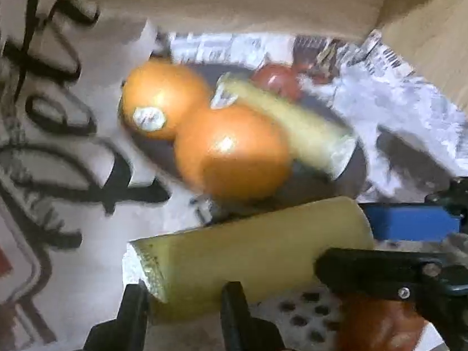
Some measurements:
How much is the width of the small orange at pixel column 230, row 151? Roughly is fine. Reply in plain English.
Maybe 2 in.
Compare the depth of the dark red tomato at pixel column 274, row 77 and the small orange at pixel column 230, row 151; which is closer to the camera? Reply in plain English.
It looks like the small orange is nearer.
